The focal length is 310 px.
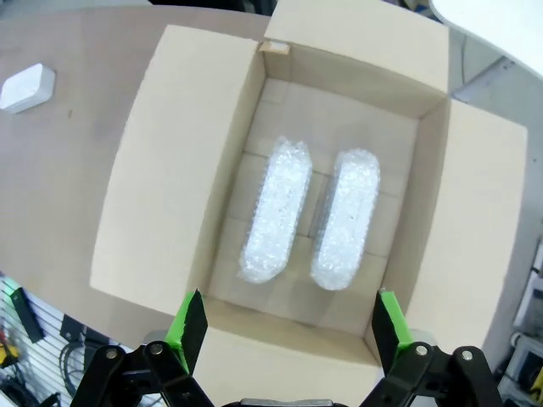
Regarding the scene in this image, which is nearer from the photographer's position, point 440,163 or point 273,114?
point 440,163

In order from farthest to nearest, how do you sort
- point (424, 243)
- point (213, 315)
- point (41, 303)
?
point (41, 303) > point (213, 315) > point (424, 243)

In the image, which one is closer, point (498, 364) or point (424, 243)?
point (424, 243)

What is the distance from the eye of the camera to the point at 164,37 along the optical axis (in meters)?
0.32

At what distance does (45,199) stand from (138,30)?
1.169 feet

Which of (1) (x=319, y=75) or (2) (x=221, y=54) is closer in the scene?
(2) (x=221, y=54)

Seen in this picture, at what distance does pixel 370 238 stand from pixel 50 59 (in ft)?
2.31

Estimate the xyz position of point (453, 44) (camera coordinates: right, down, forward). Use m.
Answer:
(1.008, -0.925, 1.311)

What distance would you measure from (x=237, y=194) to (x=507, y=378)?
1846 mm

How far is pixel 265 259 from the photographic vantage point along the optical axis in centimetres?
35.4

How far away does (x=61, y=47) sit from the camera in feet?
1.53

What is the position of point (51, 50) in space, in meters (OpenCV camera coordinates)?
(-0.470, -0.344, 0.468)

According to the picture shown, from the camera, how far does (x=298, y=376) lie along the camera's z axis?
0.33 m

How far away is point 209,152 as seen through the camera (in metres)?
0.33

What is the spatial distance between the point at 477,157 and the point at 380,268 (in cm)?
20.9

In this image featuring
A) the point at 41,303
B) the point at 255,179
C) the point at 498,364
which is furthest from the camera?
the point at 498,364

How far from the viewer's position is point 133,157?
1.063 ft

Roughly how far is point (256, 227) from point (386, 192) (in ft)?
0.67

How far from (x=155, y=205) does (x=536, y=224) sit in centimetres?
181.4

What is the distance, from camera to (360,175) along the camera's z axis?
1.157 feet

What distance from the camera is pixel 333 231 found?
0.35m

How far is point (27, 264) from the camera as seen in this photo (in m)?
0.46

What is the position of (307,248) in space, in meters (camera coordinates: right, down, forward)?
(0.051, 0.052, 0.433)
